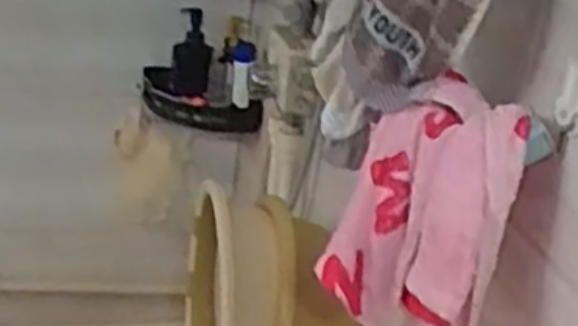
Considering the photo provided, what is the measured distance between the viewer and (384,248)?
2.411 feet

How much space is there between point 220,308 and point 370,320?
0.404m

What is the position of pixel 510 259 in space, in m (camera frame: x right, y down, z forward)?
(0.179, 0.078, 0.775)

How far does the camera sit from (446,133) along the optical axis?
700mm

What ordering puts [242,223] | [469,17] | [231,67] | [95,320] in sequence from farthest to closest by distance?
[95,320] > [231,67] > [242,223] > [469,17]

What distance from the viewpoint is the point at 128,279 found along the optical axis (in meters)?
2.017

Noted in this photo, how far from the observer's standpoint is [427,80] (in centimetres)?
71.7

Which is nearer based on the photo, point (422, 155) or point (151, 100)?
point (422, 155)

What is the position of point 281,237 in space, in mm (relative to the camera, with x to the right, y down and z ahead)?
(-9, 87, 1113)

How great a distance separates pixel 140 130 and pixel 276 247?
2.566 ft

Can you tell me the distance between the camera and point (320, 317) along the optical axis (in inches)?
42.75

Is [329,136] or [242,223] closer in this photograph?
[329,136]

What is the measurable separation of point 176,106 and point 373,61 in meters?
1.033

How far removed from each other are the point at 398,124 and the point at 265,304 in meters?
0.435

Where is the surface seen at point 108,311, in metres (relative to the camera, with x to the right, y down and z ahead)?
(-0.381, 0.312, 2.024)

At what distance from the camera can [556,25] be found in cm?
70.6

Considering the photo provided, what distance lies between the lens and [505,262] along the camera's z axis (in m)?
0.775

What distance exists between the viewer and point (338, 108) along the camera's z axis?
829 mm

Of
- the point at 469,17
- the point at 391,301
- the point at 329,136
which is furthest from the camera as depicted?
the point at 329,136

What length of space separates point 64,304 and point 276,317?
99.9cm

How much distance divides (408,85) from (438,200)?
0.323ft

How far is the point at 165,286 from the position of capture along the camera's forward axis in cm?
204.3
